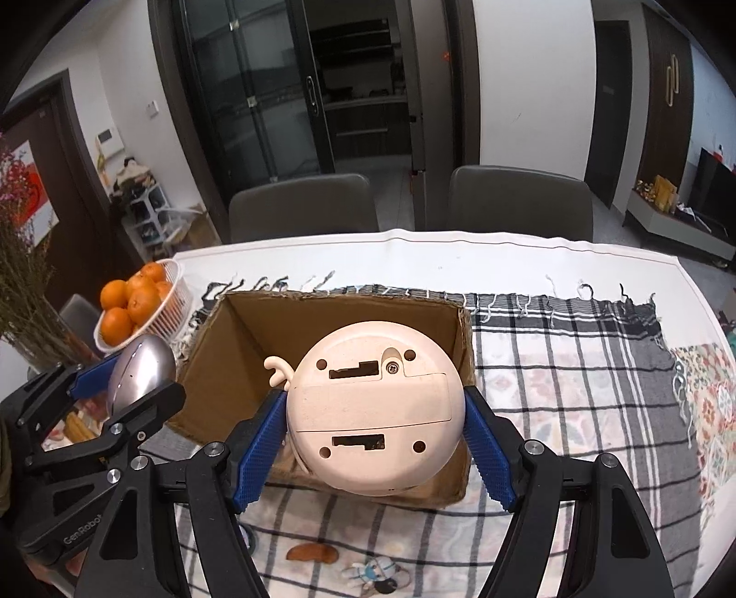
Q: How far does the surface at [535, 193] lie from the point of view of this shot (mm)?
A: About 516 mm.
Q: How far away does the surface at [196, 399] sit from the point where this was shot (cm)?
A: Around 21.7 cm.
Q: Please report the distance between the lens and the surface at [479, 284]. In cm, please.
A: The surface at [479, 284] sits about 43.6 cm away.
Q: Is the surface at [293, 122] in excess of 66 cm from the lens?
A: yes
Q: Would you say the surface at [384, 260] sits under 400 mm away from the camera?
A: no
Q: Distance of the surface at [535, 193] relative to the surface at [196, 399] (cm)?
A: approx 70.0 cm
